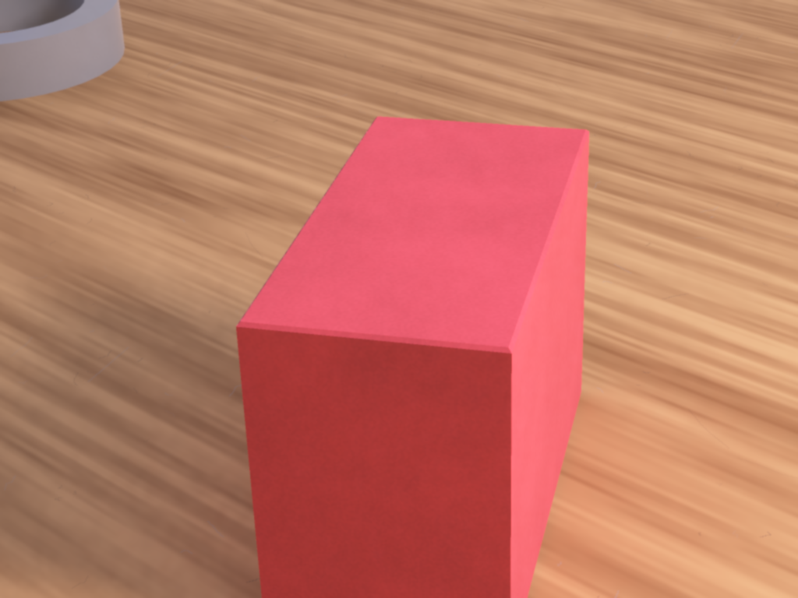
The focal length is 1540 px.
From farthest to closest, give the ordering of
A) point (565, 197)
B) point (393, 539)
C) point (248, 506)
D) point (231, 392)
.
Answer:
1. point (231, 392)
2. point (248, 506)
3. point (565, 197)
4. point (393, 539)

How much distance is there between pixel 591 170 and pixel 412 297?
0.254 meters

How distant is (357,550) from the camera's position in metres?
0.323

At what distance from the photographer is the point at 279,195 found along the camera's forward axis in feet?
1.775

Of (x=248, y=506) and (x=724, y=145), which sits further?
(x=724, y=145)

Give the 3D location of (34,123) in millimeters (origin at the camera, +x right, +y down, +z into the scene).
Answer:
(-144, -69, 607)

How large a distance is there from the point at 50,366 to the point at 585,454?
15.7 cm

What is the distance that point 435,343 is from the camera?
0.294 meters

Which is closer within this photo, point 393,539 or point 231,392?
point 393,539

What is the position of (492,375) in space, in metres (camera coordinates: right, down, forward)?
(0.018, 0.015, 0.294)

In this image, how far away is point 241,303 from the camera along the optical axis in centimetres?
47.3

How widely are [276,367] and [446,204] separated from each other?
65mm

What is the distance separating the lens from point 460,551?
0.317 m

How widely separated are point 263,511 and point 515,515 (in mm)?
53

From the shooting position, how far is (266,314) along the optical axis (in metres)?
0.306

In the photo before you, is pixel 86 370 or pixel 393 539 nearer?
pixel 393 539

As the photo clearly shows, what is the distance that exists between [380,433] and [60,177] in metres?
0.289

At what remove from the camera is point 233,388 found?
0.430 meters

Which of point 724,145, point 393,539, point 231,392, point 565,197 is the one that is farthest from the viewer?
point 724,145

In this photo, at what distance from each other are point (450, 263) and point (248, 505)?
0.096 metres

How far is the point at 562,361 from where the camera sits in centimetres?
37.1

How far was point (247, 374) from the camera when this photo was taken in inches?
12.13

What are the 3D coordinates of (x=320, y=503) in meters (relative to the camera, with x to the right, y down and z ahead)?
(-0.016, 0.042, 0.319)
